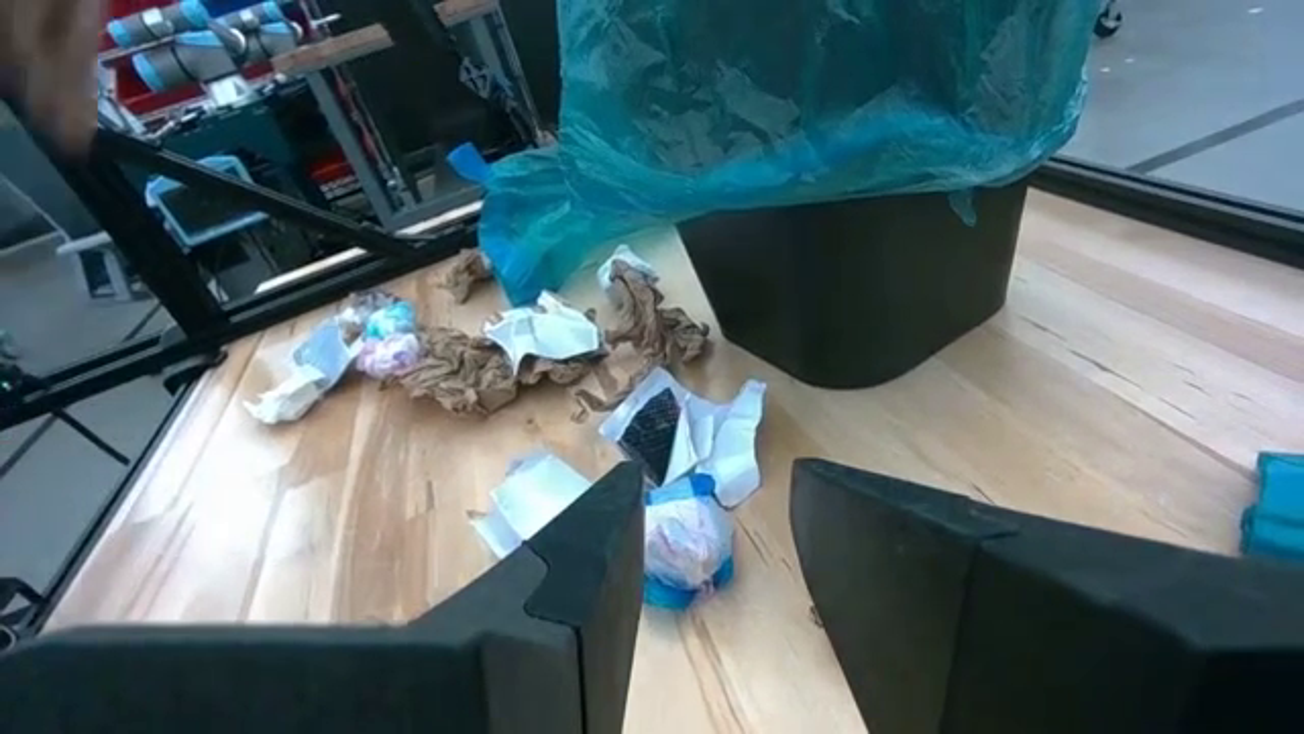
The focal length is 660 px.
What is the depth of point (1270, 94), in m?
2.393
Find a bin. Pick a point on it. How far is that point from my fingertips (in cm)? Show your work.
Where the fingertips would meet: pixel (719, 483), depth ≈ 10.9 cm
Bin: pixel (848, 284), depth ≈ 31.5 cm
Ahead = object depth - fingertip depth = 31.5 - 10.9 = 20.6 cm
Right of the fingertips ≈ 8.2 cm
Down from the fingertips ≈ -6.0 cm
Straight-line distance = √(ahead² + right² + down²) = √(20.6² + 8.2² + (-6.0)²) = 23.0 cm
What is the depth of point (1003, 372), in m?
0.343
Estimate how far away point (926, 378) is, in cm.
35.7
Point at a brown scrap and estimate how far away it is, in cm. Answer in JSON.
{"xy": [469, 272], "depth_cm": 63.8}
